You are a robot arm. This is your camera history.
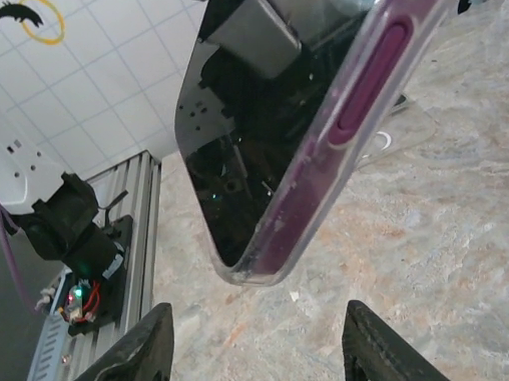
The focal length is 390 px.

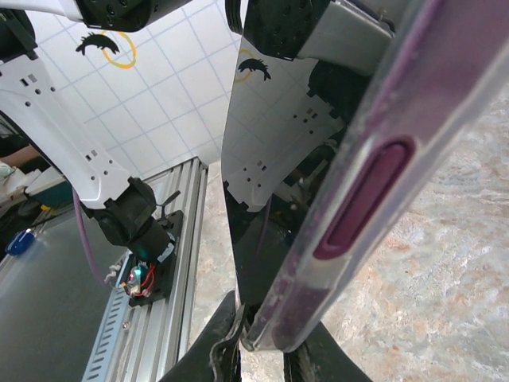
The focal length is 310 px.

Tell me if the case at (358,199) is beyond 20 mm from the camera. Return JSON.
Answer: {"result": true}
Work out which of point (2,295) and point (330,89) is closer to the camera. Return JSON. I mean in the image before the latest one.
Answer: {"result": "point (330,89)"}
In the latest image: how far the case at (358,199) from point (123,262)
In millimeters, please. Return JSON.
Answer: {"result_mm": 606}
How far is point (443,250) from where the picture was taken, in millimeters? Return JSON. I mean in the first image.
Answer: {"result_mm": 353}
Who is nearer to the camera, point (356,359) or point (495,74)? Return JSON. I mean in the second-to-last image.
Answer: {"result": "point (356,359)"}
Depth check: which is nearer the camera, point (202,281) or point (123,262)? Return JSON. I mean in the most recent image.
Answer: {"result": "point (202,281)"}
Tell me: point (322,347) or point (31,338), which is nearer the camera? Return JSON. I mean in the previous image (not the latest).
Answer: {"result": "point (322,347)"}
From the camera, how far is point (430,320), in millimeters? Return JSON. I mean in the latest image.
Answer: {"result_mm": 289}
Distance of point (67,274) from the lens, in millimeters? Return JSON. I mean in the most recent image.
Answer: {"result_mm": 629}
